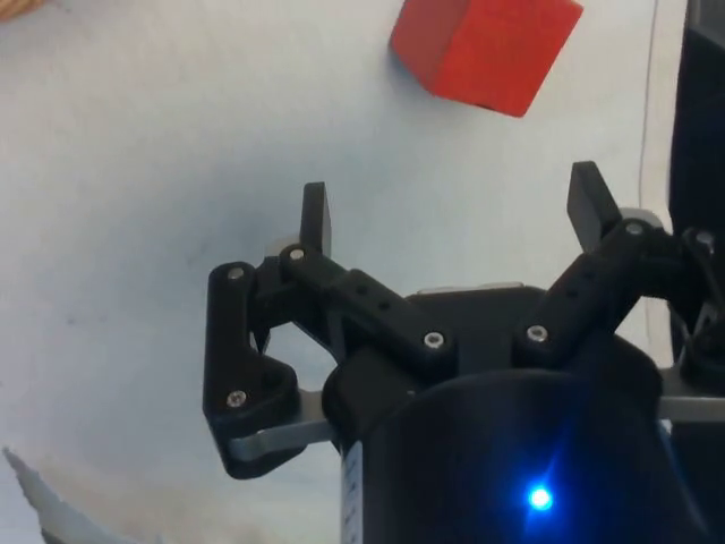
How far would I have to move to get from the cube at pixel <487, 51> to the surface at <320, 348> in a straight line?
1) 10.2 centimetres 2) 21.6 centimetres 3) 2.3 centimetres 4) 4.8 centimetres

2

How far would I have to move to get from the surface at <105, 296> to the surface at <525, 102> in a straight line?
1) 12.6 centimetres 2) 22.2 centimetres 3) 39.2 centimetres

2

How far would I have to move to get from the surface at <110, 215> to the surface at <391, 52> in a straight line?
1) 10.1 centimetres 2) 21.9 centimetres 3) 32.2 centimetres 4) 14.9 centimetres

4

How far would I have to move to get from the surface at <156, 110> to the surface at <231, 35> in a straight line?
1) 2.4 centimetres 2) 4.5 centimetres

2

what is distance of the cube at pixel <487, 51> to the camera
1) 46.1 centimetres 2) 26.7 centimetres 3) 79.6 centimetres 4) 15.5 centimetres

2

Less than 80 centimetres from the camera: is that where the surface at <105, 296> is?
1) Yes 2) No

1

